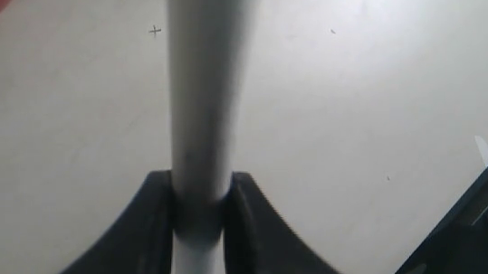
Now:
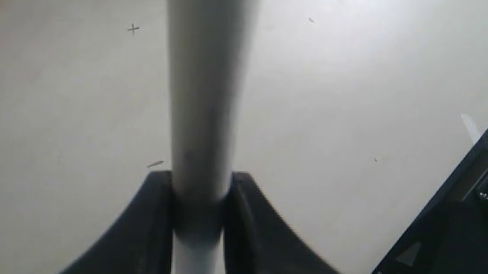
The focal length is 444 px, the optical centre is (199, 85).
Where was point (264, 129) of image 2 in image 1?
[279, 141]
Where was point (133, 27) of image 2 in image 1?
[155, 29]
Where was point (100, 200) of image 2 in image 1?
[111, 204]
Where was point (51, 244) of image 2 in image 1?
[58, 247]
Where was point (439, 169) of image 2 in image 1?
[450, 191]
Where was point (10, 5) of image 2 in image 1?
[32, 0]
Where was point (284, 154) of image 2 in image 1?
[297, 167]
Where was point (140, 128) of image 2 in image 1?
[155, 133]
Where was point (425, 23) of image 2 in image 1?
[445, 41]
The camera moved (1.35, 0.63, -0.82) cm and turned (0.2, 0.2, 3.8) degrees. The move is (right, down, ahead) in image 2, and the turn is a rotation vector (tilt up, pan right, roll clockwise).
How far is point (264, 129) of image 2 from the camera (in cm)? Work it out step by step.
Same point in image 1: (279, 141)
Lens distortion: small
Corrected for the turn = (279, 141) rotated by (-0.2, -0.2, -3.8) degrees = (281, 137)
Parallax in x = 281 − 264 = 17 px
Pixels from centre = 281 − 199 = 82 px
Depth = (focal length × move right − pixels from centre × move ahead) / parallax = (444 × 1.35 − 82 × (-0.82)) / 17 = (599.4 − (-67.24)) / 17 = 666.64 / 17 = 39.2 cm
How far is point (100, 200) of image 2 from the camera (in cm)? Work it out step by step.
Same point in image 1: (111, 204)
Lens distortion: small
Corrected for the turn = (111, 204) rotated by (-0.2, -0.2, -3.8) degrees = (117, 211)
Parallax in x = 117 − 100 = 17 px
Pixels from centre = 117 − 199 = -82 px
Depth = (focal length × move right − pixels from centre × move ahead) / parallax = (444 × 1.35 − (-82) × (-0.82)) / 17 = (599.4 − 67.24) / 17 = 532.16 / 17 = 31.3 cm
